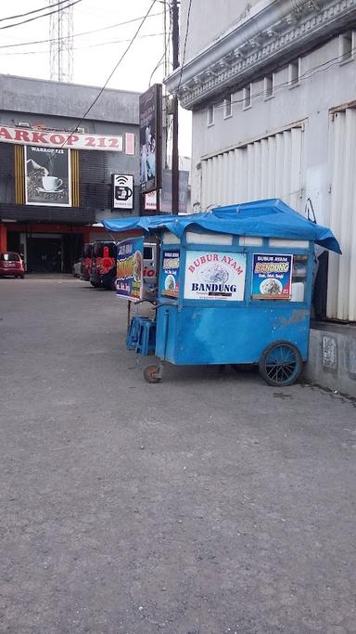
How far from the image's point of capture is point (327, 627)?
2.72m

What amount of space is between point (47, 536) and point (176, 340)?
399 centimetres

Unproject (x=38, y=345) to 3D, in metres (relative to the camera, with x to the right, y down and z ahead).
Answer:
(-2.72, 0.56, 10.85)

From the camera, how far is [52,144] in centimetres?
3781

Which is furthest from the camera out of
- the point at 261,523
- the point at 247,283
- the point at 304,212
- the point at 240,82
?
the point at 240,82

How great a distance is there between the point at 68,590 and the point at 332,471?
8.53 feet

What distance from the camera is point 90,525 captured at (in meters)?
3.69

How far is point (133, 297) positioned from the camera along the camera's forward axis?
8648mm

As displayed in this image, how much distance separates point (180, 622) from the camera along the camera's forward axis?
2.74m

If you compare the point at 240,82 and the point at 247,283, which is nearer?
the point at 247,283

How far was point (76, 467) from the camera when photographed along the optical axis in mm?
4699

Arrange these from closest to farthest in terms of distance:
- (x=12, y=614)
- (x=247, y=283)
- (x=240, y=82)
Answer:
(x=12, y=614)
(x=247, y=283)
(x=240, y=82)

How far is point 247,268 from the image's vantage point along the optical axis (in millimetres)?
7473

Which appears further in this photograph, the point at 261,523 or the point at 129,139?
the point at 129,139

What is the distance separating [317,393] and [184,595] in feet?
15.9

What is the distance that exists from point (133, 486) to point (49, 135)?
121 feet

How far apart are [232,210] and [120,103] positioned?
1399 inches

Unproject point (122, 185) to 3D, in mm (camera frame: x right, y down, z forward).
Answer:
(-4003, -9554, 40438)

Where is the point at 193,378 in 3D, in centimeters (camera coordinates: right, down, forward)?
(23, 90, 823)

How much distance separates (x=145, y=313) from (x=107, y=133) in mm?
28889

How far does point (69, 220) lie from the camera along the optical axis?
3834 centimetres

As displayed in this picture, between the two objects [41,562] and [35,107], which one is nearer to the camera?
[41,562]

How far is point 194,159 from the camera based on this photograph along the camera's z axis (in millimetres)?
14062
